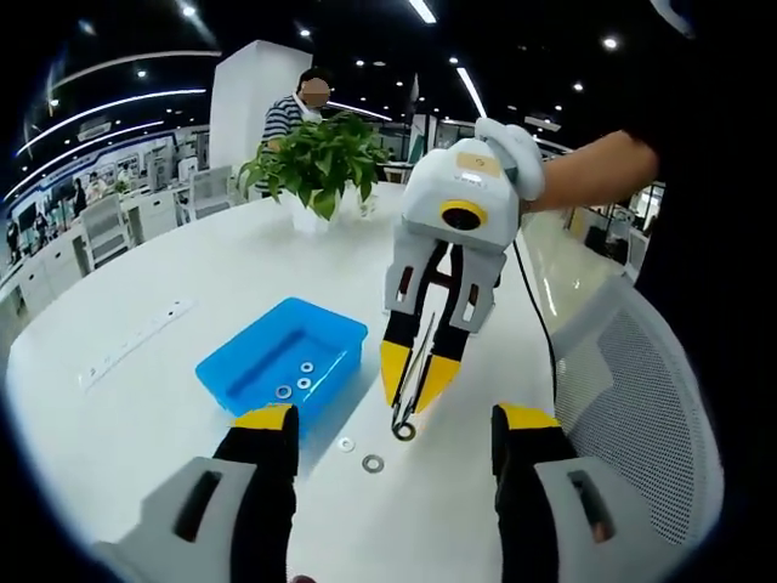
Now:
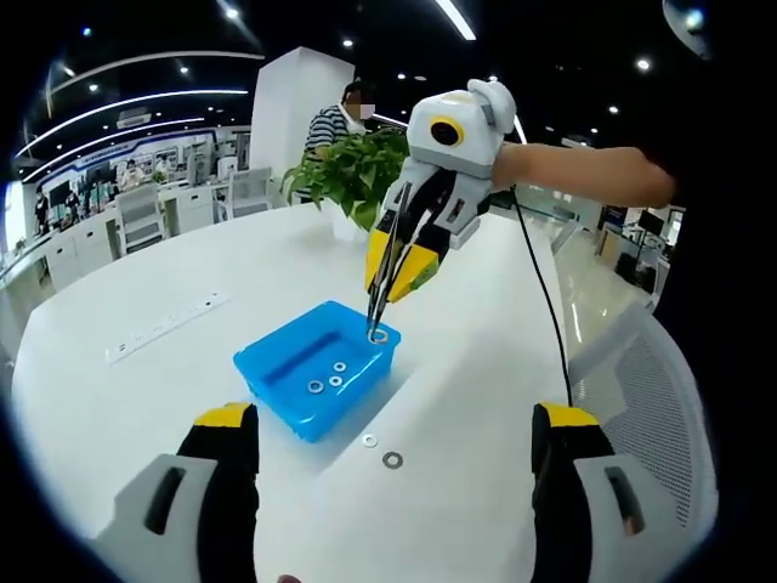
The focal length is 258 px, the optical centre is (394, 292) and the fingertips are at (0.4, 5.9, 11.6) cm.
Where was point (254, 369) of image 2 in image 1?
[218, 380]
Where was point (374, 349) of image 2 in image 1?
[340, 345]
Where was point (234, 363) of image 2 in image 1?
[197, 376]
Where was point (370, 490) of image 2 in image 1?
[353, 497]
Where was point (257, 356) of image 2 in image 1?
[221, 365]
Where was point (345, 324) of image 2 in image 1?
[308, 321]
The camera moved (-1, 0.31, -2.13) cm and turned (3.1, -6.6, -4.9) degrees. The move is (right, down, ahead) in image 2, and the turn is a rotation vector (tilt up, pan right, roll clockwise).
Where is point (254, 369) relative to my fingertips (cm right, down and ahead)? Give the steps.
In image 1: (218, 380)
Lens distortion: too large to triangulate
Depth by eye ≈ 25.8 cm
Right of the camera ≈ -16.3 cm
Down from the camera ≈ 9.0 cm
Offset = (right, down, depth) − fingertips = (-16.3, 9.0, 25.8) − (0.4, 5.9, 11.6) = (-16.7, 3.1, 14.2) cm
Between the fingers? no
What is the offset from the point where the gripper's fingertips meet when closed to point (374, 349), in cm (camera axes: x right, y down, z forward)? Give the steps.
In image 1: (340, 345)
Lens distortion: small
Without the rotation = (340, 345) rotated by (-3.1, 6.6, 4.9) degrees = (365, 355)
Disparity in x = 365 − 374 = -9 px, too small to triangulate
Depth by eye ≈ 33.4 cm
Right of the camera = (x − centre x) × depth / focal length = (374 − 394) × 33.4 / 258 = -2.6 cm
Down from the camera = (y − centre y) × depth / focal length = (349 − 292) × 33.4 / 258 = 7.4 cm
Offset = (right, down, depth) − fingertips = (-2.6, 7.4, 33.4) − (0.4, 5.9, 11.6) = (-3.0, 1.5, 21.8) cm
Between the fingers? no
